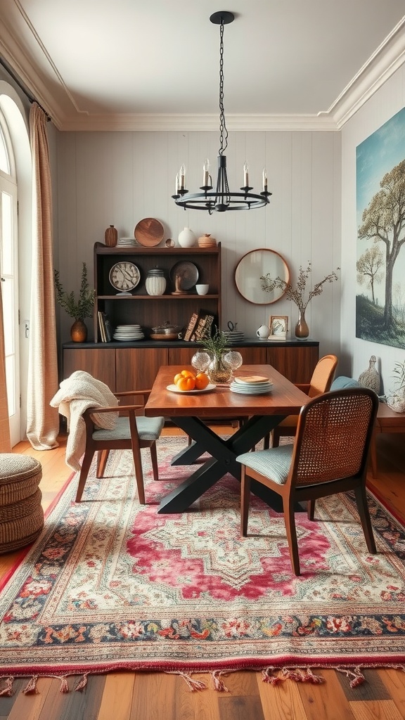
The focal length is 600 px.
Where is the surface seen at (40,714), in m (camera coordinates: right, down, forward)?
(-0.48, 1.06, 1.77)

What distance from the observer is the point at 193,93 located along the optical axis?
5.18 meters

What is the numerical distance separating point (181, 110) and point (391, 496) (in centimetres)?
397

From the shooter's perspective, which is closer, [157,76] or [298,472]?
[298,472]

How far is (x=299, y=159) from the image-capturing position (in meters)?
5.94

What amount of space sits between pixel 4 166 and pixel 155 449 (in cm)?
266

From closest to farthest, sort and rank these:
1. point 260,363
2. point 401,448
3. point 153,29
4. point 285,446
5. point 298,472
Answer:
point 298,472 < point 285,446 < point 153,29 < point 401,448 < point 260,363

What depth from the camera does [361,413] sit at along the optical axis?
104 inches

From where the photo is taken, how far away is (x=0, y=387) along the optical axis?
385 centimetres

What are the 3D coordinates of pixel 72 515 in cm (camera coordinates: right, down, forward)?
(-73, 88, 337)

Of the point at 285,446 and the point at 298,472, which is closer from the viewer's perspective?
the point at 298,472

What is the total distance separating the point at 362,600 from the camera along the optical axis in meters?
2.37

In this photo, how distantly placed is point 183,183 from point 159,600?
2.34 m

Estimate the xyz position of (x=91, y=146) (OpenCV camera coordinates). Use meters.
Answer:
(-1.10, -2.10, 5.88)

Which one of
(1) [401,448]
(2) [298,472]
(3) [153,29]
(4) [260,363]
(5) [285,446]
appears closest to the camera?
(2) [298,472]

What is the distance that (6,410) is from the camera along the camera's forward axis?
12.9 ft

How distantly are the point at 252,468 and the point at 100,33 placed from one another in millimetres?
3079

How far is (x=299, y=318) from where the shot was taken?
6.04m

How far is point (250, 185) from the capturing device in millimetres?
5941

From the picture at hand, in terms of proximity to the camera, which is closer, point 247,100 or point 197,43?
point 197,43

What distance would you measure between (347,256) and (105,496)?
11.3 feet

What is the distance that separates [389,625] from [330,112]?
4810 mm

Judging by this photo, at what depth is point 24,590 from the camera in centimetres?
249
